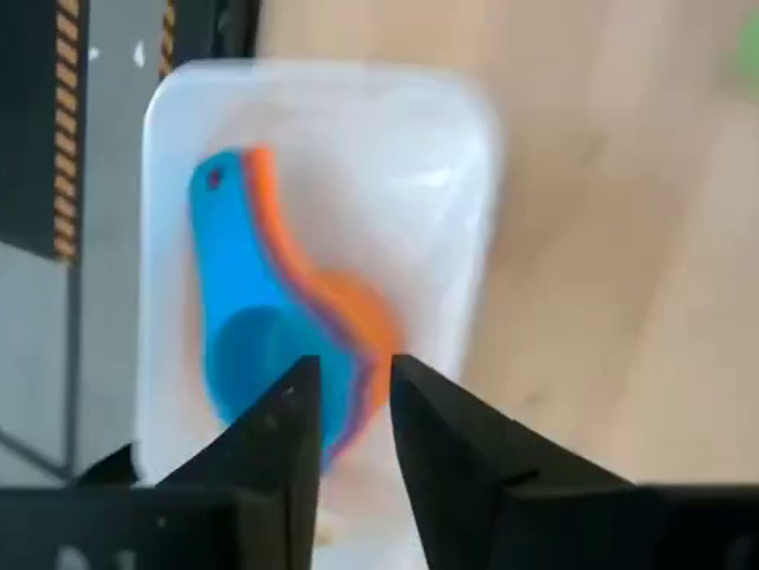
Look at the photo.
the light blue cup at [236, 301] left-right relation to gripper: left
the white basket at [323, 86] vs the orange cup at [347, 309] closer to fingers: orange cup
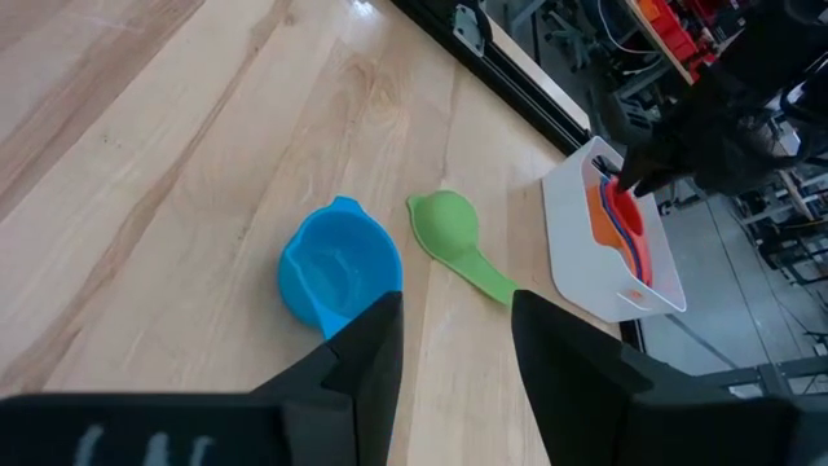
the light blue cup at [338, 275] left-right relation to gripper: left
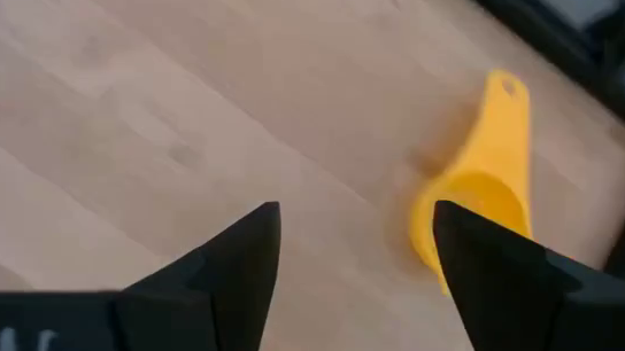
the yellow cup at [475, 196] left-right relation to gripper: right
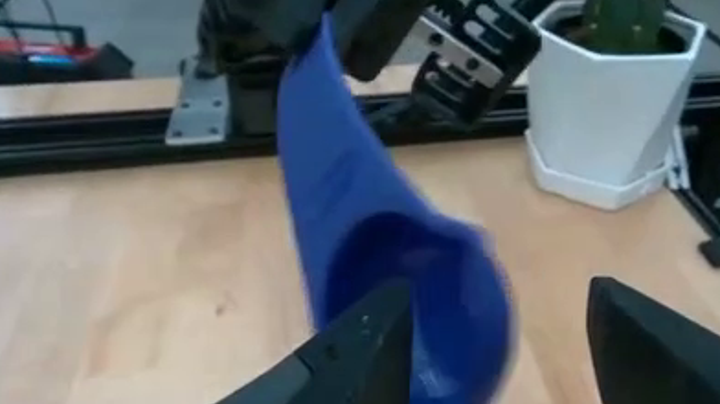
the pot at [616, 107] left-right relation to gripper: right
